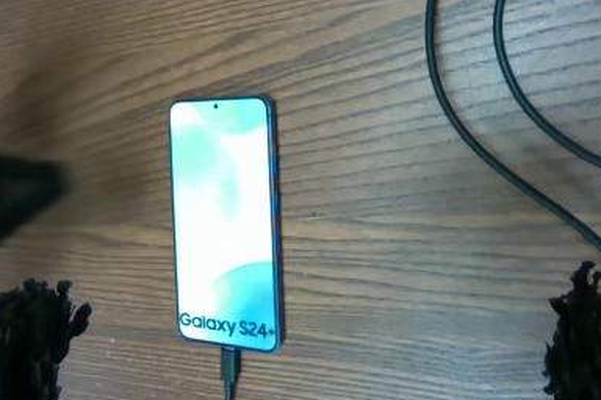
### The phone at column 221, row 128 — how far ahead of the fingertips along the approach axis?
About 9 inches, forward only.

### hand lined up w/ the phone at column 221, row 128 to within 2 inches? Write 1 for yes and 0 for no.
0

